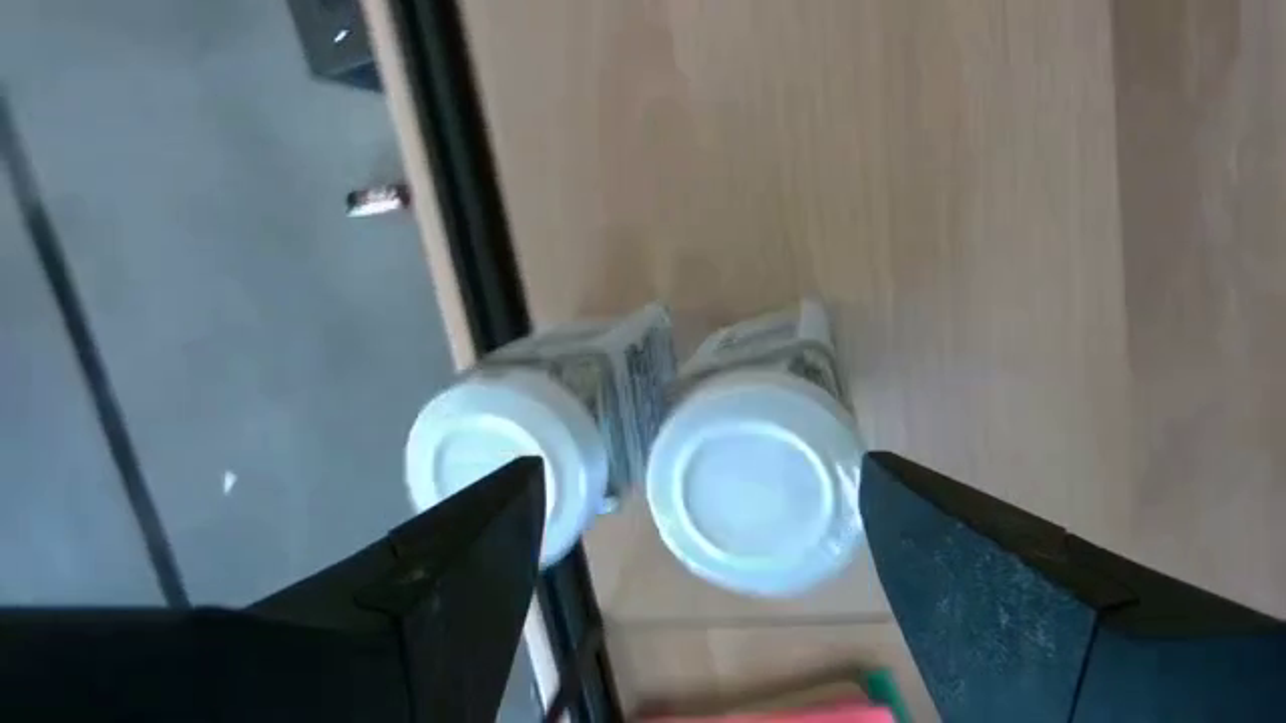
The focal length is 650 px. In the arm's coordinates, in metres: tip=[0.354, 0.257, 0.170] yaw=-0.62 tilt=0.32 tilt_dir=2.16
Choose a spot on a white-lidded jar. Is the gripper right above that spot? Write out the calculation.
White-lidded jar: at (756, 450)
Going straight down, the gripper lands at: (728, 442)
Offset right in the picture: about 0.006 m
Offset up in the picture: about -0.002 m
Picture right, in the arm's axes = (cos(yaw), sin(yaw)) = (cos(-0.62), sin(-0.62)) = (0.814, -0.581)
Picture up, in the arm's axes = (-sin(yaw), cos(yaw)) = (0.581, 0.814)
Move = offset right * picture right + offset up * picture up = 0.006 * (0.814, -0.581) + (-0.002) * (0.581, 0.814) = (0.004, -0.005) m
Target = tip + move = (0.354, 0.257) + (0.004, -0.005) = (0.358, 0.252) m
Length of the move = sqrt(0.004^2 + (-0.005)^2) = 0.006 m
Lined up (within 0.02 m)? 0.006 < 0.02, so yes
